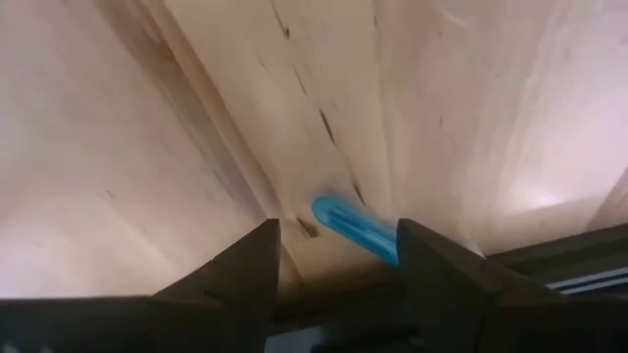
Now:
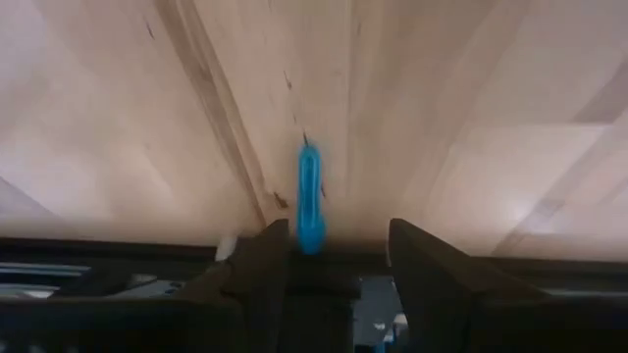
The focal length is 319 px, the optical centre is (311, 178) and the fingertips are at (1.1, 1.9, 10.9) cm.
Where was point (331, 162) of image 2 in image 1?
[366, 153]
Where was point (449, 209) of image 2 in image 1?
[528, 186]
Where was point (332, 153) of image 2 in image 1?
[365, 138]
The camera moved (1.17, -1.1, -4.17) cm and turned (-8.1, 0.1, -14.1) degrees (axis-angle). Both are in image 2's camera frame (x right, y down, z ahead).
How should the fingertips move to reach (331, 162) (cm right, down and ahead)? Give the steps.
In image 1: (366, 153)
Lens distortion: small
Without the rotation = (366, 153) rotated by (8.1, -0.1, 14.1) degrees = (377, 122)
Parallax in x = 377 - 331 = 46 px
Pixels from centre = 377 - 311 = 66 px
Depth = (focal length * move right - pixels from centre * move ahead) / parallax = (319 * 1.17 - 66 * (-4.17)) / 46 = (373.23 - (-275.22)) / 46 = 648.45 / 46 = 14.1 cm
Right of the camera = (x - centre x) * depth / focal length = (331 - 311) * 14.1 / 319 = 0.9 cm
Down from the camera = (y - centre y) * depth / focal length = (162 - 178) * 14.1 / 319 = -0.7 cm
From the fingertips = (right, down, depth) - fingertips = (0.9, -0.7, 14.1) - (1.1, 1.9, 10.9) = (-0.2, -2.6, 3.2) cm
Is that point where the fingertips would close? no
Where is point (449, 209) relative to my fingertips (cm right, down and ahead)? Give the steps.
In image 1: (528, 186)
Lens distortion: small
Without the rotation = (528, 186) rotated by (8.1, -0.1, 14.1) degrees = (523, 194)
Parallax in x = 523 - 449 = 74 px
Pixels from centre = 523 - 311 = 212 px
Depth = (focal length * move right - pixels from centre * move ahead) / parallax = (319 * 1.17 - 212 * (-4.17)) / 74 = (373.23 - (-884.04)) / 74 = 1257.27 / 74 = 17.0 cm
Right of the camera = (x - centre x) * depth / focal length = (449 - 311) * 17.0 / 319 = 7.4 cm
Down from the camera = (y - centre y) * depth / focal length = (209 - 178) * 17.0 / 319 = 1.7 cm
From the fingertips = (right, down, depth) - fingertips = (7.4, 1.7, 17.0) - (1.1, 1.9, 10.9) = (6.3, -0.2, 6.1) cm
Is that point where the fingertips would close? no
